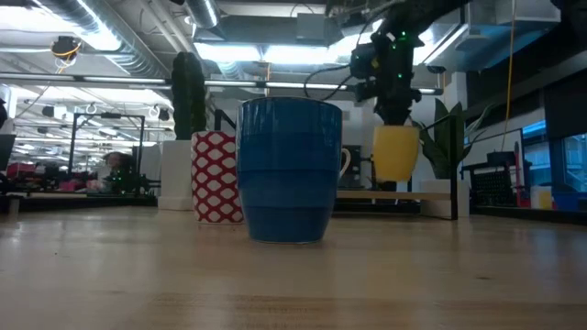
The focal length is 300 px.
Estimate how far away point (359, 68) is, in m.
0.664
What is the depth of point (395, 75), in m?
0.599
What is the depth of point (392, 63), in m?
0.604
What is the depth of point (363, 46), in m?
0.673
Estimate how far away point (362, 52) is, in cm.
65.3
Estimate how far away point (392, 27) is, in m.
0.599
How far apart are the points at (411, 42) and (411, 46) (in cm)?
1.0
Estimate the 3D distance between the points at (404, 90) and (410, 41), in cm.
13.0
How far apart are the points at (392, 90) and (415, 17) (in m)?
0.164
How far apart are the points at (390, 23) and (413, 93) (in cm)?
17.2
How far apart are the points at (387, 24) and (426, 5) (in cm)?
7.6
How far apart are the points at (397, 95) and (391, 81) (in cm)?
8.3
